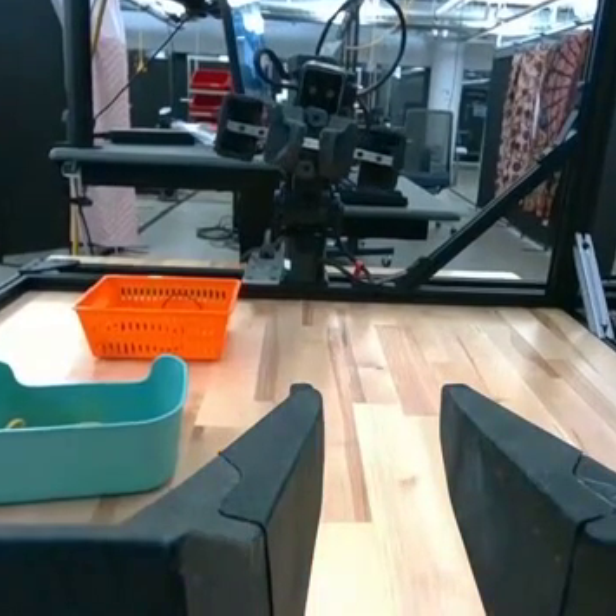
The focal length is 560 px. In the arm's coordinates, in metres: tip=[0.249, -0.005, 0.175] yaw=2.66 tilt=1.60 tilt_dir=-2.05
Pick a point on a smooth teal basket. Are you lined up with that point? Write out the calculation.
Smooth teal basket: at (40, 443)
Where the gripper would land if lowered straight down: below the image
Gap right in the image: about -0.173 m
Gap up in the image: about 0.186 m
Image right, in the arm's axes = (cos(yaw), sin(yaw)) = (cos(2.66), sin(2.66)) = (-0.886, 0.463)
Image up, in the arm's axes = (-sin(yaw), cos(yaw)) = (-0.463, -0.886)
Move = gap right * image right + gap up * image up = -0.173 * (-0.886, 0.463) + 0.186 * (-0.463, -0.886) = (0.067, -0.245) m
New position = tip + move = (0.249, -0.005) + (0.067, -0.245) = (0.316, -0.250) m
Length of the move = sqrt(0.067^2 + (-0.245)^2) = 0.254 m
Lined up (within 0.02 m)? 0.254 >= 0.02, so no
